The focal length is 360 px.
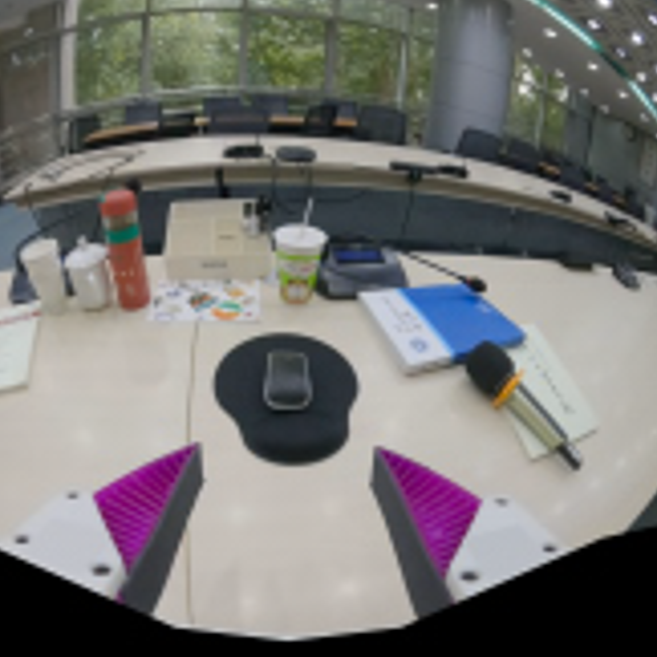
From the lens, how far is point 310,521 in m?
0.355

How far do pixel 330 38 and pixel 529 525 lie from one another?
18.178 ft

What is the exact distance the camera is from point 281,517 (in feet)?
1.166

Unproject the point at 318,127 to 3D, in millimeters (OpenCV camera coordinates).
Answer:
(-46, -1691, 2661)

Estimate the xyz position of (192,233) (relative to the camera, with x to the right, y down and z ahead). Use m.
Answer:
(-0.287, -0.205, 0.701)

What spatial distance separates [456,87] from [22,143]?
5815 mm

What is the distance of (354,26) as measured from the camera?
3714 millimetres

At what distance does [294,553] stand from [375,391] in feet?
0.885

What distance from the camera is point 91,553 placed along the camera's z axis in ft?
0.204

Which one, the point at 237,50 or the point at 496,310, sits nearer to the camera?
the point at 496,310

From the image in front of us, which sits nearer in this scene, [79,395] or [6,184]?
[79,395]

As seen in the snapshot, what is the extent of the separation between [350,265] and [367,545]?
54.0cm

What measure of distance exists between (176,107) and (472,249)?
13.927 feet

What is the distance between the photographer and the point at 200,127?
2.601m

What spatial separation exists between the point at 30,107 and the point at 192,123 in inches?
131.52

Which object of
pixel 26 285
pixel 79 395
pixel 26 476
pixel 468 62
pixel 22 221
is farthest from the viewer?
pixel 468 62

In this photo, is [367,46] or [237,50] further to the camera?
[367,46]

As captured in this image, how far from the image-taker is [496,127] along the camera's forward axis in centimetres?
331.6

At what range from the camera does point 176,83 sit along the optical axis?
12.028 feet

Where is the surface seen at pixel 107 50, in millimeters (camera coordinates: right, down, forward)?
(-2895, -3857, 2935)

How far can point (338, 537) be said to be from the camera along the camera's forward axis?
0.344 metres

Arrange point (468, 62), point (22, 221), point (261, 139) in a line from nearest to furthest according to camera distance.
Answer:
1. point (261, 139)
2. point (22, 221)
3. point (468, 62)

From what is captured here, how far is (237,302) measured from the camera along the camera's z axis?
0.654 metres
